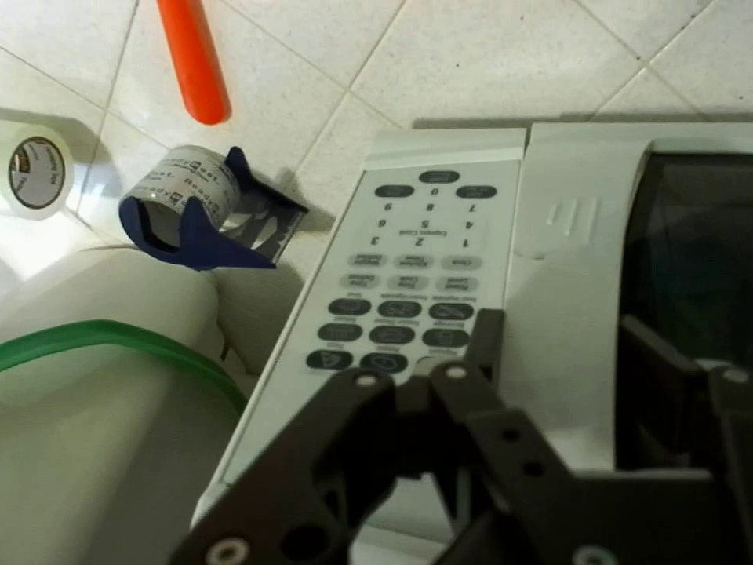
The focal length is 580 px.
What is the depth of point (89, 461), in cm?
31.8
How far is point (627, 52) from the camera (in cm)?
27.7
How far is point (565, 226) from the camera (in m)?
0.237
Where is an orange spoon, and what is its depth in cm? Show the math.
Position in the image: (188, 36)
Endpoints: (173, 65), (215, 54)
Apparent span = sqrt((215 - 173)^2 + (65 - 54)^2) = 43 px
Physical span ≈ 2.3 cm
Distance from the camera = focal length * physical span / apparent span = 580 * 2.3 / 43 = 31.0 cm
